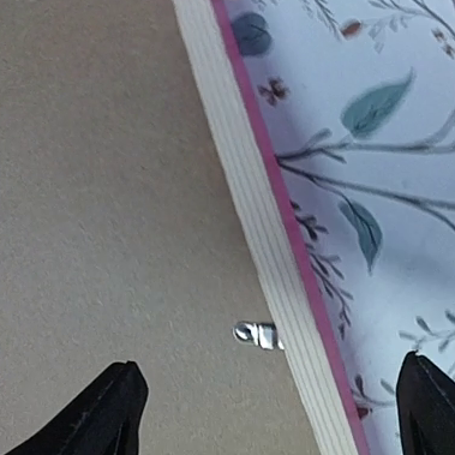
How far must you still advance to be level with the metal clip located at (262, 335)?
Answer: 0.044m
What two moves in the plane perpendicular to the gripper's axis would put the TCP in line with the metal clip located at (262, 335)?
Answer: left 0.001m, down 0.030m
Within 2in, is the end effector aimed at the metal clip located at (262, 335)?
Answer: yes
